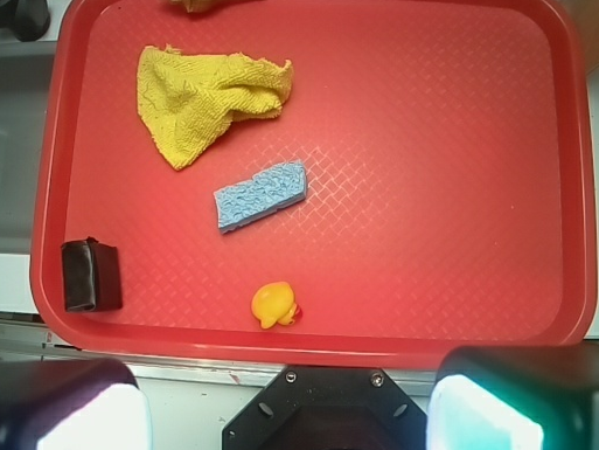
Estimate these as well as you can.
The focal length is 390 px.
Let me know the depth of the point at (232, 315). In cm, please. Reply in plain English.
In camera coordinates, the point at (232, 315) has a depth of 30.5 cm.
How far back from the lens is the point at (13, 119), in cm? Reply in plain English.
The estimated depth of the point at (13, 119) from the camera is 34.2 cm.
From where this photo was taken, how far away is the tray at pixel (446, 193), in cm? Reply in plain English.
The range from the camera to the tray at pixel (446, 193) is 32.6 cm.
